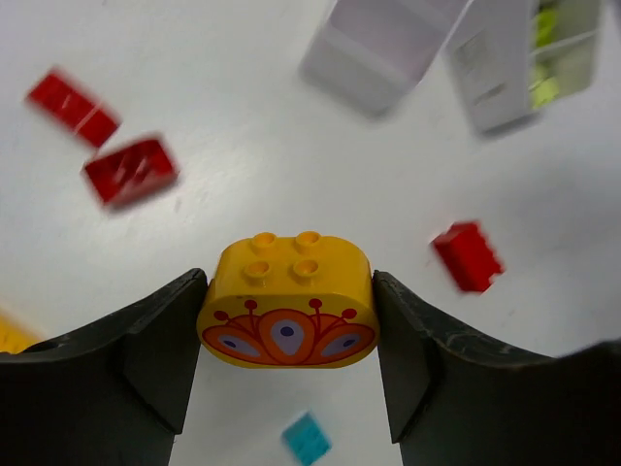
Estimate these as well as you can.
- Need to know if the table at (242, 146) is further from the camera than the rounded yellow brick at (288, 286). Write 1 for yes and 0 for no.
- 1
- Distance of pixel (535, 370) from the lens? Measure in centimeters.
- 4.3 cm.
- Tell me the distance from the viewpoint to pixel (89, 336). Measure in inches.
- 3.2 in.
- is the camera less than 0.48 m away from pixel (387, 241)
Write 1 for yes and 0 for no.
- 1
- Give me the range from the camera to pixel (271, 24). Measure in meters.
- 0.352 m.
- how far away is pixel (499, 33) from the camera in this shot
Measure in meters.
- 0.346 m.
